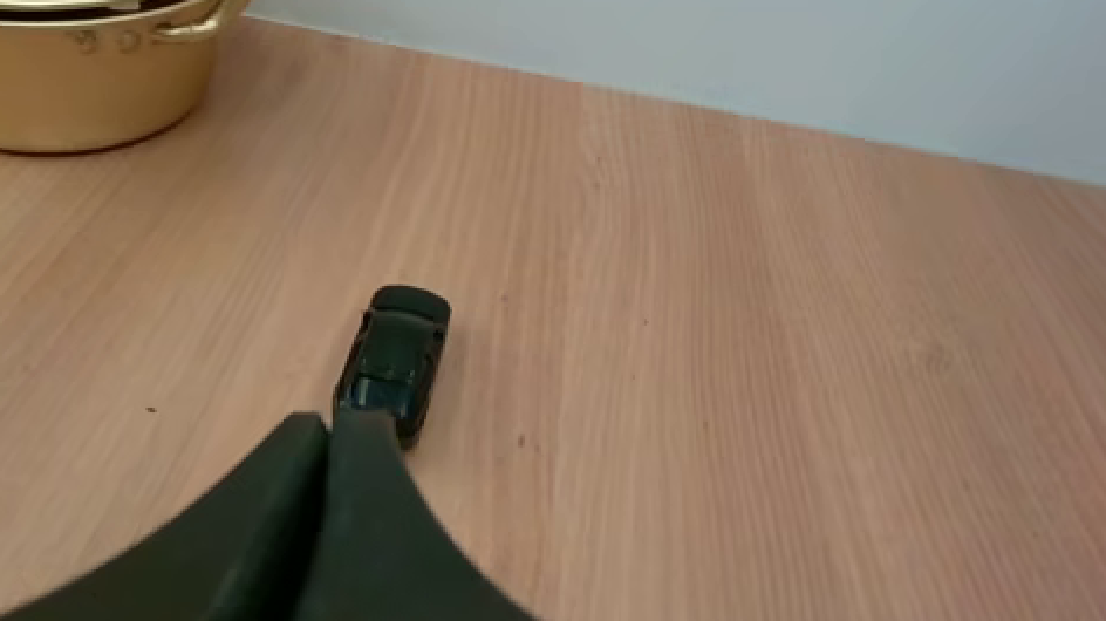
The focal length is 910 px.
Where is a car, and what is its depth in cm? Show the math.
Pixel: (394, 359)
Opposite edges: (351, 346), (435, 376)
Apparent size = √((435 - 351)² + (376 - 346)²) = 89 px
Physical size ≈ 2.7 cm
Distance from the camera = focal length · physical size / apparent size = 910 · 2.7 / 89 = 27.6 cm
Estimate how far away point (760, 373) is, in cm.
32.3
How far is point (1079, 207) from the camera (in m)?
0.45
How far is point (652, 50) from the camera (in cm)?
46.9
